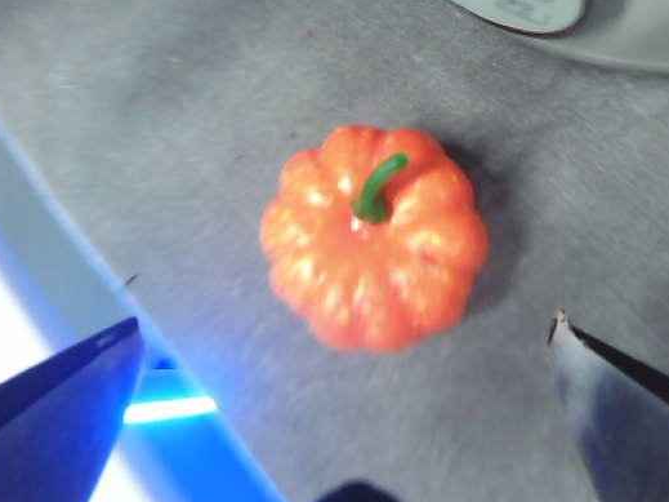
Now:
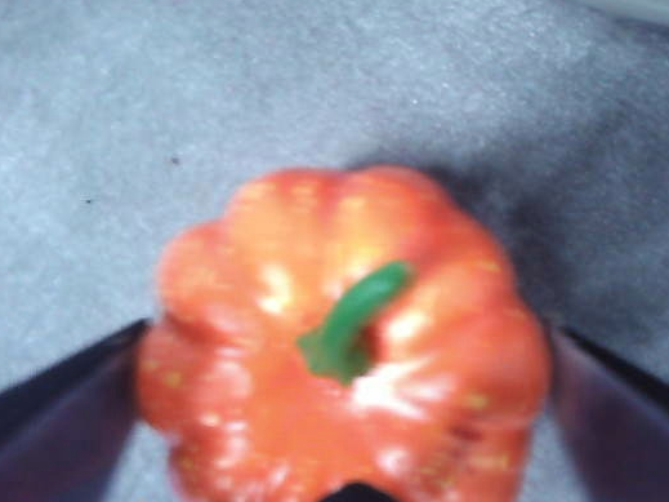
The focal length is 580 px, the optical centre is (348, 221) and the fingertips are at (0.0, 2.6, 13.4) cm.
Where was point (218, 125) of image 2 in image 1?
[321, 115]
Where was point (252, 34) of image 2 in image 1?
[347, 62]
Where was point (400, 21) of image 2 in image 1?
[438, 57]
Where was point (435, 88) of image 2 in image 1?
[456, 97]
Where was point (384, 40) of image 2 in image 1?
[428, 68]
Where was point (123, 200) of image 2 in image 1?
[259, 158]
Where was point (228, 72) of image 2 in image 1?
[331, 84]
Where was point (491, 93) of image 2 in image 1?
[490, 102]
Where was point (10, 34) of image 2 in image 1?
[200, 55]
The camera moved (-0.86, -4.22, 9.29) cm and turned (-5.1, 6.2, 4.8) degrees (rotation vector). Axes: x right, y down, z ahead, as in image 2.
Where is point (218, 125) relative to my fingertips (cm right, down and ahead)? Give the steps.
Same point in image 1: (321, 115)
Lens distortion: small
Without the rotation = (321, 115) rotated by (5.1, -6.2, -4.8) degrees = (245, 64)
Parallax in y = 64 − 125 = -61 px
Pixels from centre = 64 − 221 = -157 px
Depth = (focal length × move down − pixels from centre × move ahead) ÷ parallax = (580 × (-4.22) − (-157) × 9.29) ÷ (-61) = (-2447.6 − (-1458.53)) ÷ (-61) = -989.07 ÷ (-61) = 16.2 cm
Right of the camera = (x − centre x) × depth ÷ focal length = (218 − 348) × 16.2 ÷ 580 = -3.6 cm
Down from the camera = (y − centre y) × depth ÷ focal length = (125 − 221) × 16.2 ÷ 580 = -2.7 cm
Offset = (right, down, depth) − fingertips = (-3.6, -2.7, 16.2) − (0.0, 2.6, 13.4) = (-3.6, -5.3, 2.8) cm
Between the fingers? no
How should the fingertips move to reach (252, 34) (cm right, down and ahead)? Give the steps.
Same point in image 1: (347, 62)
Lens distortion: small
Without the rotation = (347, 62) rotated by (5.1, -6.2, -4.8) degrees = (267, 7)
Parallax in y = 7 − 34 = -27 px
Pixels from centre = 7 − 221 = -214 px
Depth = (focal length × move down − pixels from centre × move ahead) ÷ parallax = (580 × (-4.22) − (-214) × 9.29) ÷ (-27) = (-2447.6 − (-1988.06)) ÷ (-27) = -459.54 ÷ (-27) = 17.0 cm
Right of the camera = (x − centre x) × depth ÷ focal length = (252 − 348) × 17.0 ÷ 580 = -2.8 cm
Down from the camera = (y − centre y) × depth ÷ focal length = (34 − 221) × 17.0 ÷ 580 = -5.5 cm
Offset = (right, down, depth) − fingertips = (-2.8, -5.5, 17.0) − (0.0, 2.6, 13.4) = (-2.8, -8.1, 3.6) cm
Between the fingers? no
